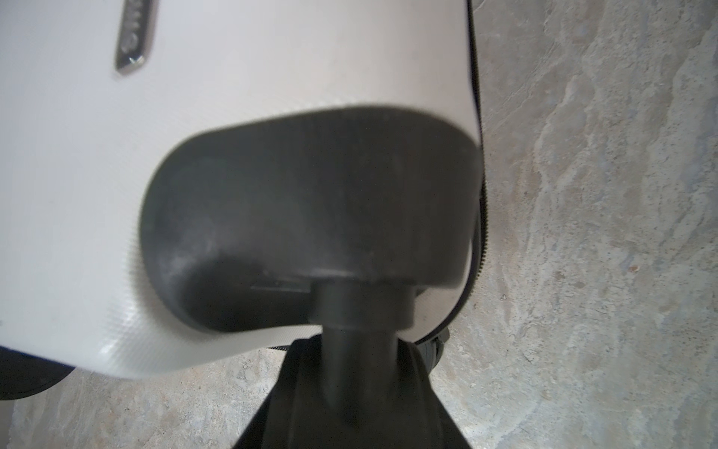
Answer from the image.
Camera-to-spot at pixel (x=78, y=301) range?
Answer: About 2.6 inches.
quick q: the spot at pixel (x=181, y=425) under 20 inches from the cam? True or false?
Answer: True.
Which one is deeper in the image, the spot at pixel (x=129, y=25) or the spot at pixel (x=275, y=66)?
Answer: The spot at pixel (x=129, y=25).
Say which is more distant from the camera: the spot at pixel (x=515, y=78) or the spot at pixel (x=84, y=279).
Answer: The spot at pixel (x=515, y=78).
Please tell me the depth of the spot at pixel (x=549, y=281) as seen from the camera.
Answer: About 7.8 inches.
